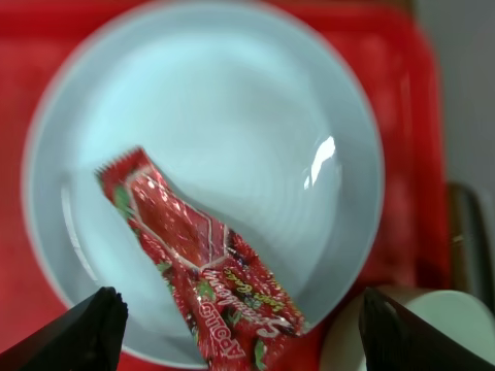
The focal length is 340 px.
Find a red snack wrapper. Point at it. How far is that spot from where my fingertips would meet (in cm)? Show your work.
Where the fingertips would meet: at (239, 304), depth ~ 9.5 cm
Red snack wrapper: at (243, 317), depth ~ 16.9 cm
Forward = object depth - fingertip depth = 16.9 - 9.5 = 7.4 cm
Right of the fingertips ~ 0.1 cm
Down from the fingertips ~ 3.3 cm
Distance = sqrt(forward**2 + right**2 + down**2) = sqrt(7.4**2 + 0.1**2 + 3.3**2) = 8.1 cm
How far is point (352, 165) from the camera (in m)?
0.201
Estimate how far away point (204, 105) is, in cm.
17.8
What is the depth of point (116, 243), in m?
0.168
